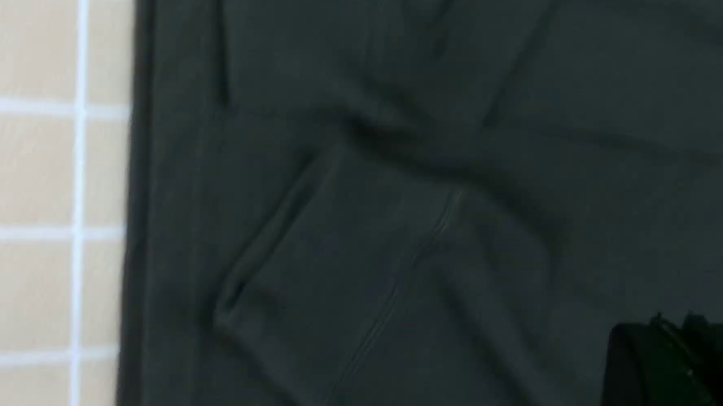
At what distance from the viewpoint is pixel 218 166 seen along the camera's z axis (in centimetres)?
24.8

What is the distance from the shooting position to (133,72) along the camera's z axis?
0.774 feet

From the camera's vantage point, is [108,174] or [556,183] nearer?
[108,174]

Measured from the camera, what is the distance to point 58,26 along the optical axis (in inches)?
8.87

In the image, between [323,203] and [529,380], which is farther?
[529,380]

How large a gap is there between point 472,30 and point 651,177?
0.400 ft

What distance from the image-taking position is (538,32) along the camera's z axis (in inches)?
12.02

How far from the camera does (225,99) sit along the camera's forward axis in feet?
0.814

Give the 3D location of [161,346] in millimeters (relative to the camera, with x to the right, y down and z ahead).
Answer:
(-65, 47, 244)

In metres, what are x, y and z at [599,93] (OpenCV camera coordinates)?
(0.106, -0.049, 0.324)

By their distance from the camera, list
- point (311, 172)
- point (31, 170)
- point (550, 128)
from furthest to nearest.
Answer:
1. point (550, 128)
2. point (311, 172)
3. point (31, 170)

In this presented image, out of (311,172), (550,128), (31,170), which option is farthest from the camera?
(550,128)

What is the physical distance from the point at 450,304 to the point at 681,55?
0.560 feet

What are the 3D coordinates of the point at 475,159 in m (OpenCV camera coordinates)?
(0.046, -0.018, 0.294)

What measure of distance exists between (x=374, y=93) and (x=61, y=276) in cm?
12.2

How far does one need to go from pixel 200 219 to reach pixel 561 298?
16.5 cm

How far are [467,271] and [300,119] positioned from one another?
0.309 ft

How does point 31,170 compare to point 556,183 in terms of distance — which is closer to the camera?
point 31,170

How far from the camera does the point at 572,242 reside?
32.2 cm

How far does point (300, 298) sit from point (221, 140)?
6.3cm

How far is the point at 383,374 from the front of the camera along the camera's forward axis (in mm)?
283

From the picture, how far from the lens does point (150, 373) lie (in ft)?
0.800

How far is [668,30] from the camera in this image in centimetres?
34.2
